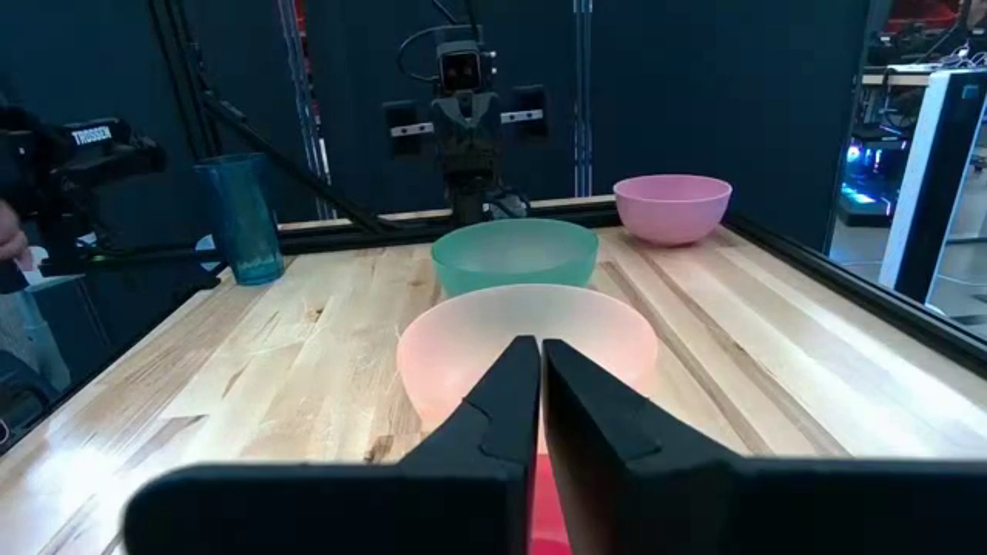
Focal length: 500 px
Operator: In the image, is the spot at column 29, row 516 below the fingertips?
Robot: yes
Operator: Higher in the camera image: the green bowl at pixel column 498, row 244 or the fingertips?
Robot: the green bowl at pixel column 498, row 244
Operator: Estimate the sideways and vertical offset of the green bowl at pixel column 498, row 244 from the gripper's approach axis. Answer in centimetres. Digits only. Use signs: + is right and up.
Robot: -0.4, -10.1
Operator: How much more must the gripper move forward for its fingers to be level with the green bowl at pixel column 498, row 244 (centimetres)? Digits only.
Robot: 42.8
